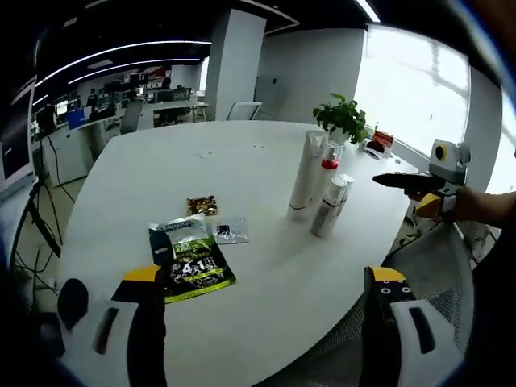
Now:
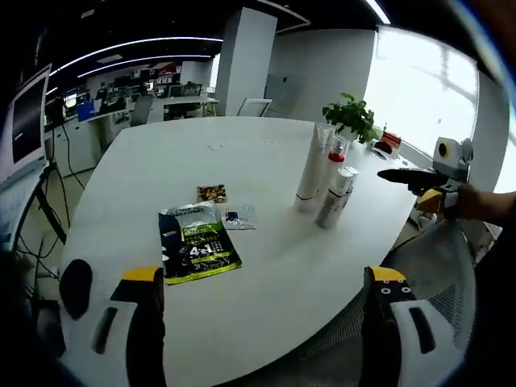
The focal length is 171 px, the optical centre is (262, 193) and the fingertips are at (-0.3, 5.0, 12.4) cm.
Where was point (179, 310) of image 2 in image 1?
[176, 328]
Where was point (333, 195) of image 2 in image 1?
[327, 205]
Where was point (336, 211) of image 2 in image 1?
[331, 220]
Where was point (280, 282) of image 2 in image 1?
[276, 296]
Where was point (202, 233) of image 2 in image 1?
[194, 249]
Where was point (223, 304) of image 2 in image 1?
[220, 321]
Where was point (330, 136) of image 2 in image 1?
[322, 143]
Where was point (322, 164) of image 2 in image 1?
[314, 170]
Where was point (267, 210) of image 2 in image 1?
[259, 221]
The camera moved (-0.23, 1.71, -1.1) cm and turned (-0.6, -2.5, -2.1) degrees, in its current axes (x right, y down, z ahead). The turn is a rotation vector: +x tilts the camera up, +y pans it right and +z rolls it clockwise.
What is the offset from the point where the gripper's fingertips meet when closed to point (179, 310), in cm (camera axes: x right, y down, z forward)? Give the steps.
In image 1: (176, 328)
Lens distortion: too large to triangulate
Depth by eye ≈ 16.0 cm
Right of the camera ≈ -10.5 cm
Down from the camera ≈ 14.9 cm
Offset = (right, down, depth) - fingertips = (-10.5, 14.9, 16.0) - (-0.3, 5.0, 12.4) = (-10.2, 9.9, 3.6) cm
Would the fingertips close on that exact spot? no
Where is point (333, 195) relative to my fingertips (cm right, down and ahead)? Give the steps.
In image 1: (327, 205)
Lens distortion: small
With the camera's turn undone = (327, 205) rotated by (0.6, 2.5, 2.1) degrees = (335, 206)
Disparity in y = 206 - 195 = 11 px
Pixels from centre = 206 - 193 = 13 px
Depth = (focal length × move down - pixels from centre × move ahead) / disparity = (171 × 1.71 - 13 × (-1.1)) / 11 = (292.41 - (-14.3)) / 11 = 306.71 / 11 = 27.9 cm
Right of the camera ≈ 12.3 cm
Down from the camera ≈ 0.4 cm
Offset = (right, down, depth) - fingertips = (12.3, 0.4, 27.9) - (-0.3, 5.0, 12.4) = (12.6, -4.6, 15.5) cm
Would the fingertips close on that exact spot? no
